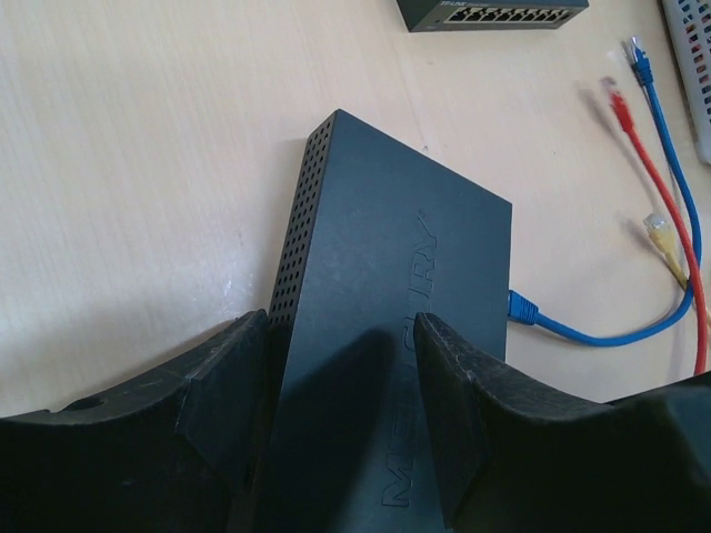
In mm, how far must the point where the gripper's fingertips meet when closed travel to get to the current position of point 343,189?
46

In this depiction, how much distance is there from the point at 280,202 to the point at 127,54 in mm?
71

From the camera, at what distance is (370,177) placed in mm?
161

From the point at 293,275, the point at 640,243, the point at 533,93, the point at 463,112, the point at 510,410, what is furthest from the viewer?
the point at 640,243

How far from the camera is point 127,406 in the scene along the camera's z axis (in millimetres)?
71

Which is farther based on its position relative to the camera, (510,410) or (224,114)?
(224,114)

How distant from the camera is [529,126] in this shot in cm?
27.0

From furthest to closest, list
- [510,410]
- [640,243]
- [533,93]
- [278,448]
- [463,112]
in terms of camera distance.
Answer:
[640,243] > [533,93] > [463,112] > [278,448] > [510,410]

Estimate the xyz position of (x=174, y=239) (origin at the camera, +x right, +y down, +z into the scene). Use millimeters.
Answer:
(-61, -11, 144)

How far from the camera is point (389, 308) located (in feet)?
0.50

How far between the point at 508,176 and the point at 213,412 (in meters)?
0.21

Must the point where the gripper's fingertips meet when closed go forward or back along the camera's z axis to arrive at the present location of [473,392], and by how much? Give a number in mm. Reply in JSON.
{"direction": "back", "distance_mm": 69}

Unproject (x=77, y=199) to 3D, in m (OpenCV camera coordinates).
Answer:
(-0.085, -0.022, 0.131)

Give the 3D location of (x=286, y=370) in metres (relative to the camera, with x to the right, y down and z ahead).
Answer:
(-0.022, 0.029, 0.129)

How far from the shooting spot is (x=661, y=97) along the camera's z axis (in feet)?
1.30

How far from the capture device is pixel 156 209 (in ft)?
0.47

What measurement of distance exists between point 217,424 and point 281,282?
0.06 m

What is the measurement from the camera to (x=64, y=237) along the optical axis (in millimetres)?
127

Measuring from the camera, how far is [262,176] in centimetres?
16.5

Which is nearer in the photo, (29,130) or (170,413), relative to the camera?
(170,413)

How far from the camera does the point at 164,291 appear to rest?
0.14 metres

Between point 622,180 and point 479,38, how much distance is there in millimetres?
160

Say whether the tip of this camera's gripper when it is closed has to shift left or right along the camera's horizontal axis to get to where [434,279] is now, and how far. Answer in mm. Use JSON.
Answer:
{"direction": "right", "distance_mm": 35}

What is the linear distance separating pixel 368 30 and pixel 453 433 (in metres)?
0.19

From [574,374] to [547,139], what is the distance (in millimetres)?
148

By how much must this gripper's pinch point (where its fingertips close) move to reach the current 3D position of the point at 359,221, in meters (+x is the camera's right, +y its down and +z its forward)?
(0.006, -0.034, 0.004)

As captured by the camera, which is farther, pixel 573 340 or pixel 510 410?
pixel 573 340
